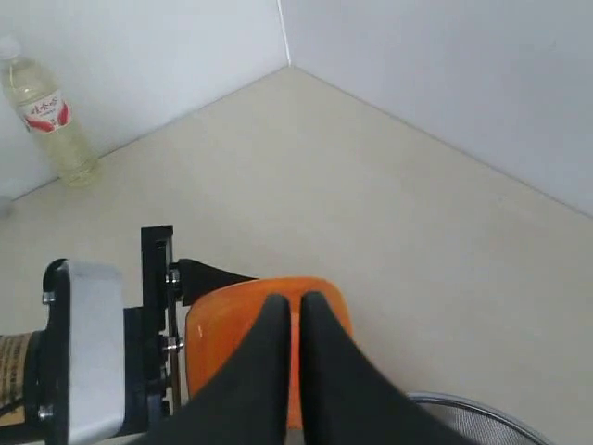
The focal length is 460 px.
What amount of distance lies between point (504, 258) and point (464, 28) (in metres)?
0.254

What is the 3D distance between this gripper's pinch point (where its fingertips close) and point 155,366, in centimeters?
19.1

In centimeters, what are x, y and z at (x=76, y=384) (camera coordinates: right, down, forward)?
(-10.1, 8.3, 21.3)

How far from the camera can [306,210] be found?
607mm

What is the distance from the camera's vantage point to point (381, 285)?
49.5 centimetres

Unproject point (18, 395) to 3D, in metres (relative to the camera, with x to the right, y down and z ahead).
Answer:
(-0.144, 0.099, 0.238)

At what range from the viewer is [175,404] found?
0.944 feet

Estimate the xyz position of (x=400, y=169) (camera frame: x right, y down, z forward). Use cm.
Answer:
(14.6, -4.8, 63.6)

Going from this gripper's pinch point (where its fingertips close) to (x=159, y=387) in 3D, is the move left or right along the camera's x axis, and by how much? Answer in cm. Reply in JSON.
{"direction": "left", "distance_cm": 8.1}

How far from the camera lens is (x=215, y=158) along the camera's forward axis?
74.4cm

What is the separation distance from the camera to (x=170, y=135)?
2.716 ft

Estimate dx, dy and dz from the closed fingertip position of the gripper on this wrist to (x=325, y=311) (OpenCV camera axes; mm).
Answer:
(7, -7, -16)

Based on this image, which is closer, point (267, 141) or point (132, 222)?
point (132, 222)

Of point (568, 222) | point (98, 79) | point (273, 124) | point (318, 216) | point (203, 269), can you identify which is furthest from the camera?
point (273, 124)

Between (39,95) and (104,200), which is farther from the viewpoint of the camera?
(104,200)

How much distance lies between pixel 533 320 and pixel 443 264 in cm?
10.1

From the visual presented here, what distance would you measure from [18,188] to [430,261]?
632 mm

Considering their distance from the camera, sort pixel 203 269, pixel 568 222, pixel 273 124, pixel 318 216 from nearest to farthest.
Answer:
1. pixel 203 269
2. pixel 568 222
3. pixel 318 216
4. pixel 273 124

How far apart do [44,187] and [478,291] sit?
680 millimetres

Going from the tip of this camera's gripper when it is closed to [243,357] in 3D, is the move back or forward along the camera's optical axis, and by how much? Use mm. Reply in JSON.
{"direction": "back", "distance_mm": 36}

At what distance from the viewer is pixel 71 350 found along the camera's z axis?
8.52 inches

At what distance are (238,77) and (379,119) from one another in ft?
0.916

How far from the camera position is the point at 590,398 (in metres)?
0.375

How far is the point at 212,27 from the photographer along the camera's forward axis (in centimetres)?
76.1

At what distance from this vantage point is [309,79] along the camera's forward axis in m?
0.892

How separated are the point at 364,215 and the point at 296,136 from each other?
0.737 ft

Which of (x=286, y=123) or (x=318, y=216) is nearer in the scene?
(x=318, y=216)
